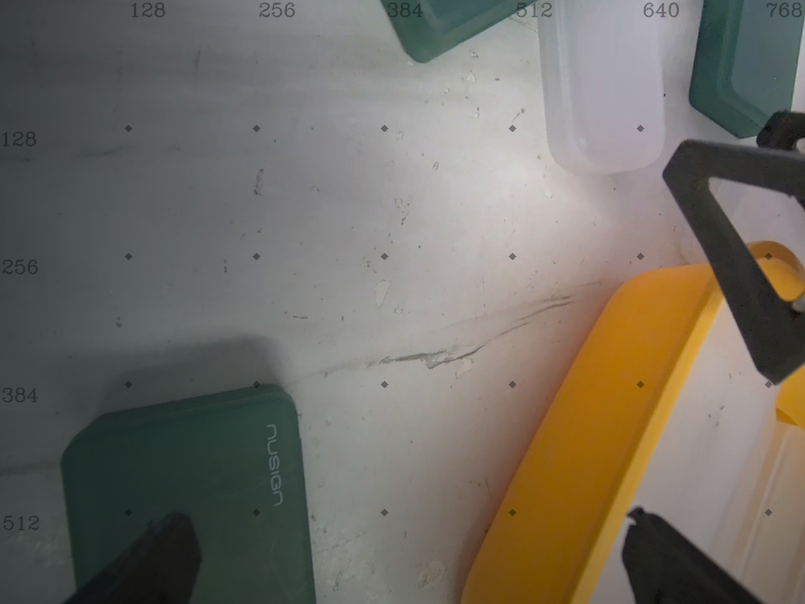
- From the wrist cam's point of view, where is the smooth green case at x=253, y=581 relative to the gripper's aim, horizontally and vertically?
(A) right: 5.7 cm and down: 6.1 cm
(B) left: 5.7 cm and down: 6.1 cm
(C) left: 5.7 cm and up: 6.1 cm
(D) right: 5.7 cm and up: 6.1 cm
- B
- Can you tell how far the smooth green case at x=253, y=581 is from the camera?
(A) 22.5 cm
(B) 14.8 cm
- B
